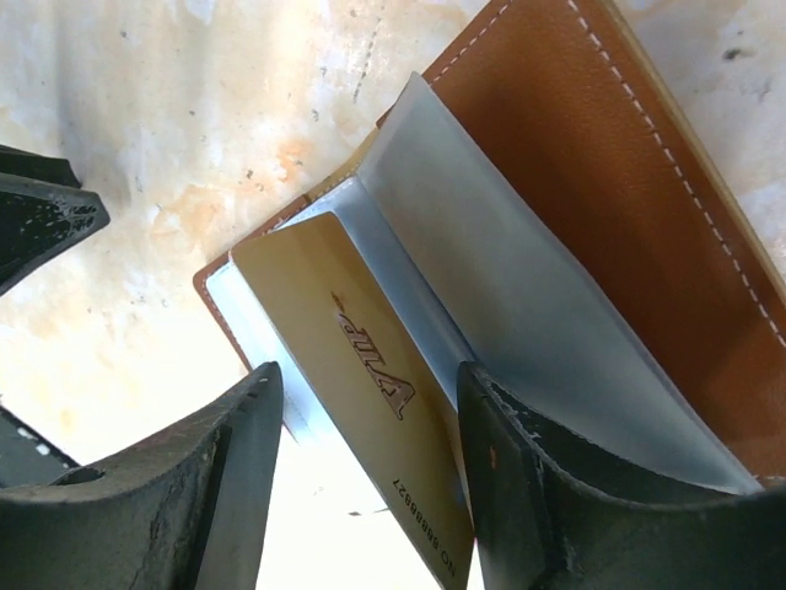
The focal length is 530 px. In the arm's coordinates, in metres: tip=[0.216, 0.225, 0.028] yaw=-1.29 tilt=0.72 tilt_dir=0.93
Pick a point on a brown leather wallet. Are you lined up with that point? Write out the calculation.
Brown leather wallet: at (545, 80)
Going straight down, the gripper lands at: (397, 349)
Offset right in the image ≈ 0.038 m
Offset up in the image ≈ 0.075 m
Image right, in the arm's axes = (cos(yaw), sin(yaw)) = (cos(-1.29), sin(-1.29)) = (0.277, -0.961)
Image up, in the arm's axes = (-sin(yaw), cos(yaw)) = (0.961, 0.277)
Move = offset right × image right + offset up × image up = 0.038 × (0.277, -0.961) + 0.075 × (0.961, 0.277) = (0.083, -0.016) m
Target = tip + move = (0.216, 0.225) + (0.083, -0.016) = (0.299, 0.209) m
Distance to move = √(0.083² + (-0.016)²) = 0.085 m
Lined up (within 0.02 m)? 0.085 ≥ 0.02, so no
